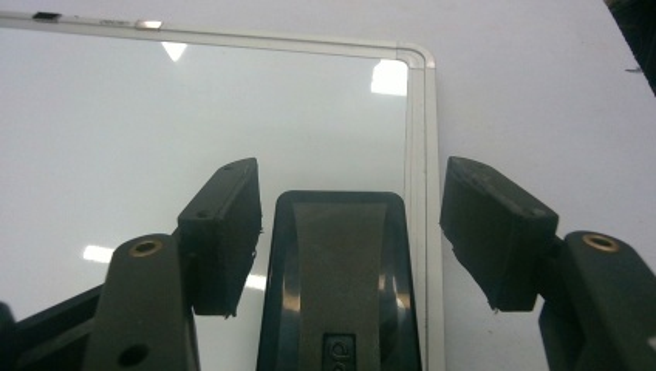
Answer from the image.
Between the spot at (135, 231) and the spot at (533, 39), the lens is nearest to the spot at (135, 231).
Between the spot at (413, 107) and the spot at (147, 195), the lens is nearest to the spot at (147, 195).
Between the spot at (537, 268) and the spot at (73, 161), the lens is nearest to the spot at (537, 268).
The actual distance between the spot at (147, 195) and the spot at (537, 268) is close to 16.9 cm.
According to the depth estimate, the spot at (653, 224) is 16.6 cm from the camera.
